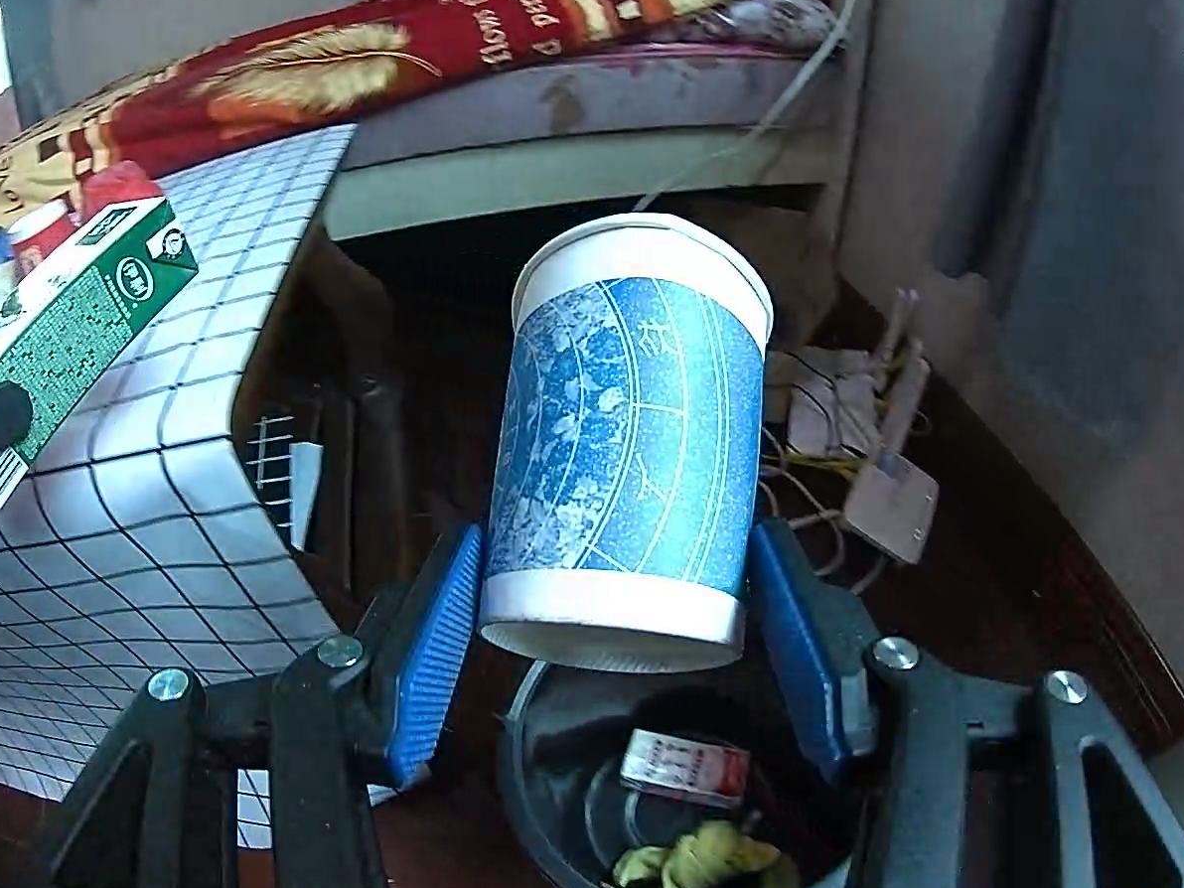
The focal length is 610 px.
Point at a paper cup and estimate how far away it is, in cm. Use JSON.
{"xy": [633, 436], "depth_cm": 10.5}
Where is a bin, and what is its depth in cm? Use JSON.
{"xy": [568, 785], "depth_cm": 45.2}
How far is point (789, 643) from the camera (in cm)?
8.3
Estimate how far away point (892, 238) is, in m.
0.852
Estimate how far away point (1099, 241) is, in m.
0.343
